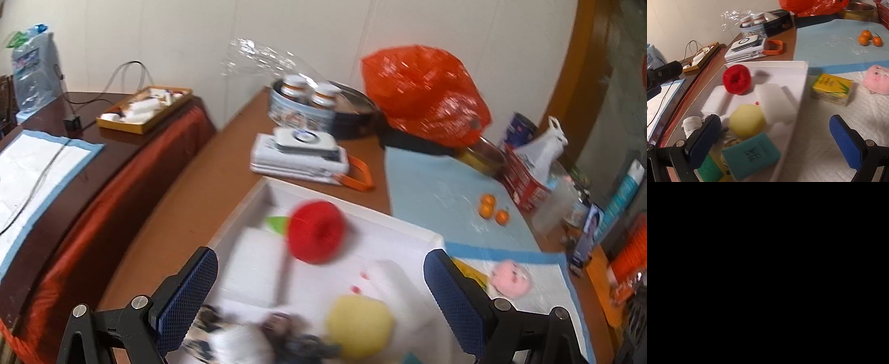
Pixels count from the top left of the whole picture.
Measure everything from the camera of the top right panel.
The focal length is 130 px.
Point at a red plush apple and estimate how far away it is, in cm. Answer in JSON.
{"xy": [737, 78], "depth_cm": 29.1}
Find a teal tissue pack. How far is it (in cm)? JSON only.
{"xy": [751, 156], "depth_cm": 14.7}
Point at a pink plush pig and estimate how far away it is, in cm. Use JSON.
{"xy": [880, 81], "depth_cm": 17.7}
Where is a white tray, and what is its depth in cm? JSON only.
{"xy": [797, 70], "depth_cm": 28.9}
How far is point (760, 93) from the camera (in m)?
0.235
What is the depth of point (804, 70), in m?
0.282
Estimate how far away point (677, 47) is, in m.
0.989
